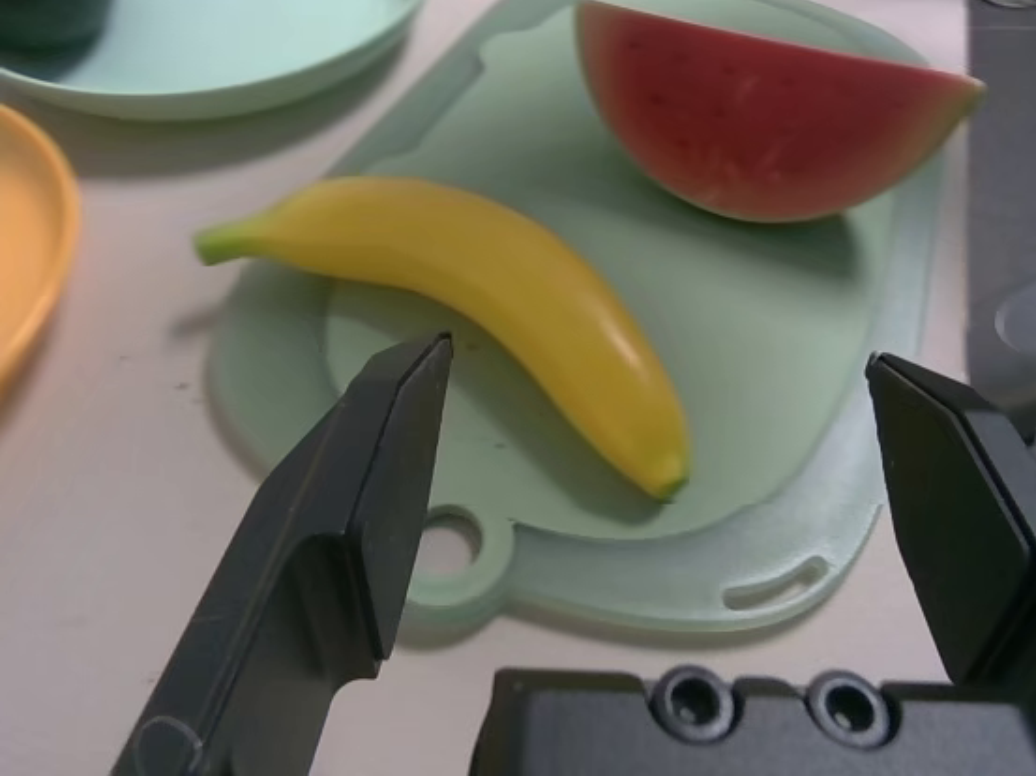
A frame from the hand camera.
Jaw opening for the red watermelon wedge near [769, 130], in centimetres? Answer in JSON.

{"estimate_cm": 5.9}

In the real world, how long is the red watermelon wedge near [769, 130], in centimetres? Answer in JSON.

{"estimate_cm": 11.2}

